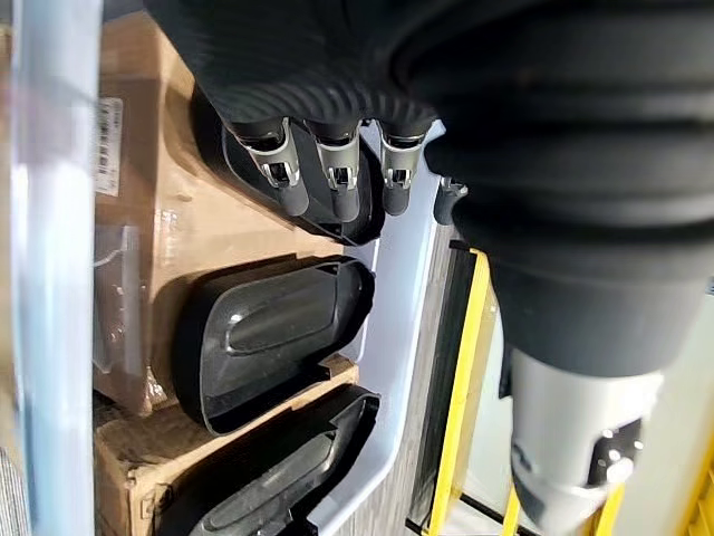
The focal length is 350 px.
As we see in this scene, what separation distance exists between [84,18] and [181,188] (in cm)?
12.5

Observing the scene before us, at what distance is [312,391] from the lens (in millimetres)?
364

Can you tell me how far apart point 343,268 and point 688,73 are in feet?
1.162

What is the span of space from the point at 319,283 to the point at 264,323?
0.246ft

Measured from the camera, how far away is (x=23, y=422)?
0.490 ft

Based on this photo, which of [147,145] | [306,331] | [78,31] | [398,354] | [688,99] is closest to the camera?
[688,99]

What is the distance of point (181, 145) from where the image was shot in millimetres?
225

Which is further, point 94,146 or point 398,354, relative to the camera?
point 398,354

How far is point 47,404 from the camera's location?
0.147m

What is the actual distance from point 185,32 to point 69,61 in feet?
0.260

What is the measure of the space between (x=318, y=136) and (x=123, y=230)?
6.81 inches

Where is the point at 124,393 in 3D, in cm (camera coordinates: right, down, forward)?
(-18.0, 7.9, 26.2)

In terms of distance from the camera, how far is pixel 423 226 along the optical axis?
1.410 feet

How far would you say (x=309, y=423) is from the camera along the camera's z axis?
34.1cm

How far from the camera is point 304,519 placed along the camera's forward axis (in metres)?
0.404

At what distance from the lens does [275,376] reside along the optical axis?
340 millimetres

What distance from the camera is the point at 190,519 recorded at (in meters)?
0.251

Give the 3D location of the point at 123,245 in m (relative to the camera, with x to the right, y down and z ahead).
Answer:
(-0.163, -0.029, 0.236)

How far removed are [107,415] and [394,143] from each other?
298 mm

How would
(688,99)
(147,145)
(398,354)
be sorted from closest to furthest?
1. (688,99)
2. (147,145)
3. (398,354)

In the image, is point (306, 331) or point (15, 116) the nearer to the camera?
point (15, 116)

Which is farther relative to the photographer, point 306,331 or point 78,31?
point 306,331

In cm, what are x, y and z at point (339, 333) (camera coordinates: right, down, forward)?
(-3.0, 5.5, 42.0)
